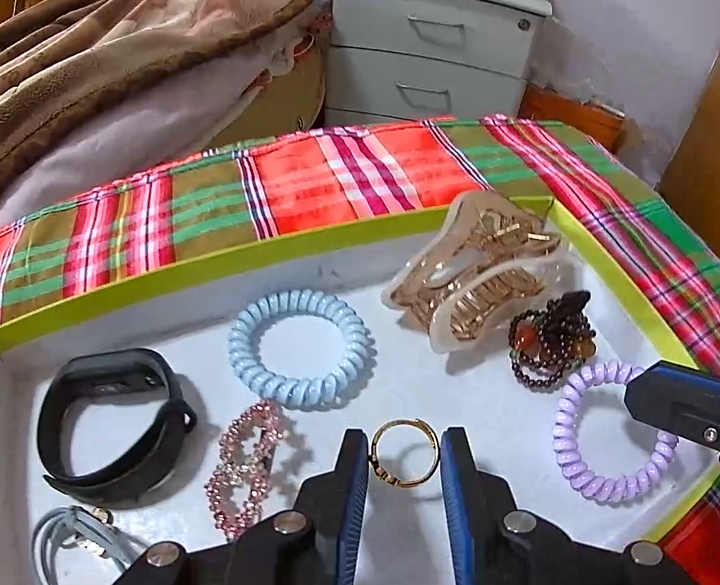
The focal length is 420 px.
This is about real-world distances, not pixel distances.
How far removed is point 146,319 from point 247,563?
118mm

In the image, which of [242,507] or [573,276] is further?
[573,276]

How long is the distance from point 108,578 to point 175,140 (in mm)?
467

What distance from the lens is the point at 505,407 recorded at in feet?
0.486

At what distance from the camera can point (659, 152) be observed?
1044 millimetres

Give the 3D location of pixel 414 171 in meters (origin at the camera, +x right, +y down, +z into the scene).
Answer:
(0.031, -0.073, 0.245)

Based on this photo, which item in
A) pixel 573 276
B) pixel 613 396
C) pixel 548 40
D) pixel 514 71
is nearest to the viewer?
pixel 613 396

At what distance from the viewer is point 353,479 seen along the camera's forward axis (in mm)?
91

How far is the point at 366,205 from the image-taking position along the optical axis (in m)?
0.218

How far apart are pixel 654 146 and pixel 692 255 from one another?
45.79 inches

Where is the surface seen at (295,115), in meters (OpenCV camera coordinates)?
(-0.126, -0.334, 0.740)

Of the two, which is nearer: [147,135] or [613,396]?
[613,396]

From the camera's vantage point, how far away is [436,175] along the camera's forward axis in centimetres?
24.5

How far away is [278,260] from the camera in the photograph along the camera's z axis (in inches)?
6.42

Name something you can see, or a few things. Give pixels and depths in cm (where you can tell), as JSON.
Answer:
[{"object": "dark beaded bracelet", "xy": [553, 341]}, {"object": "pink rhinestone clip", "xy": [250, 465], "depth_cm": 12.7}, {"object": "thin gold ring", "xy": [404, 462]}, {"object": "pale blue spiral tie", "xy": [299, 348]}, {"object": "black rubbery wristband", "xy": [113, 417], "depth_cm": 13.6}]

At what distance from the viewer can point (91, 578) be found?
0.312 feet

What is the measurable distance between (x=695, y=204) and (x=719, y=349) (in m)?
1.058

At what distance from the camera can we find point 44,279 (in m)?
0.177
